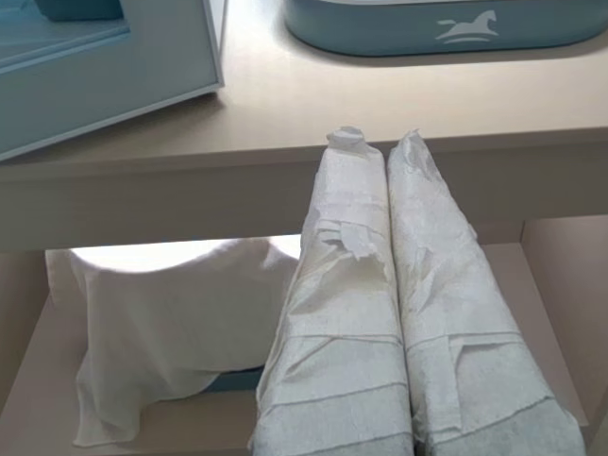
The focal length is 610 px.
Prompt: Camera-to-point at x=499, y=241 range?
Response: Approx. 1.072 metres.

Prompt: How far is the blue tray at x=450, y=25 from where the picture was taken?
Response: Approx. 0.542 metres.

Prompt: how far away is the point at x=141, y=372 from the blue tray at x=450, y=25
Response: Approx. 0.589 metres.

